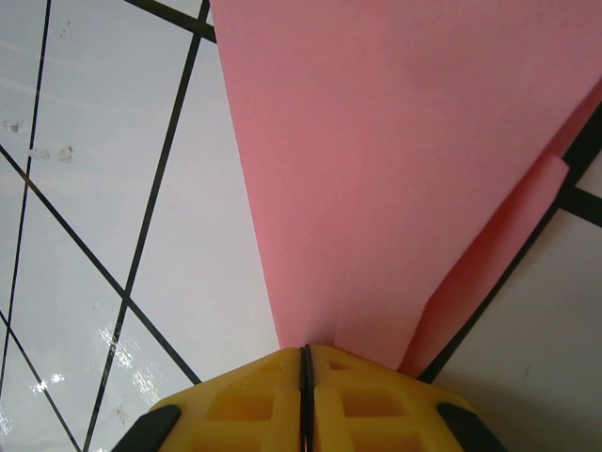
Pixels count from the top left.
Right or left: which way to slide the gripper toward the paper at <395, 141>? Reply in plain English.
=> My answer: right.
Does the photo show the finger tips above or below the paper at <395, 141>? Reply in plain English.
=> In the photo, the finger tips are below the paper at <395, 141>.
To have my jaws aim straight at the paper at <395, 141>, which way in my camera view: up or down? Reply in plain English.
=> Head up to aim at the paper at <395, 141>.
